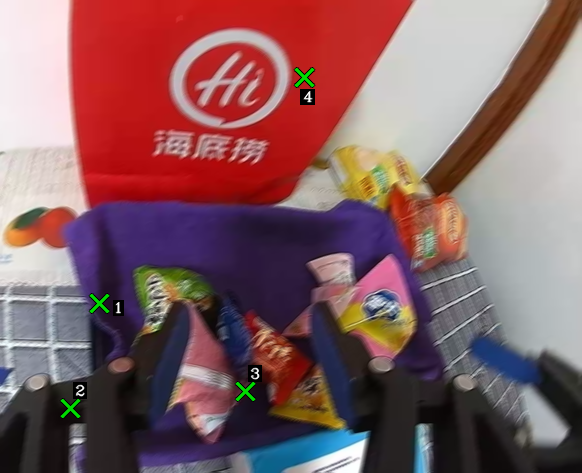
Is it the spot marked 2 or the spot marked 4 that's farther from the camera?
the spot marked 4
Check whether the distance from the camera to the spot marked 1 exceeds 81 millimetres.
yes
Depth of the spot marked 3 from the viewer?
approximately 217 millimetres
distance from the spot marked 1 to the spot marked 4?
approximately 225 millimetres
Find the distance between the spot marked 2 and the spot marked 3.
approximately 182 millimetres
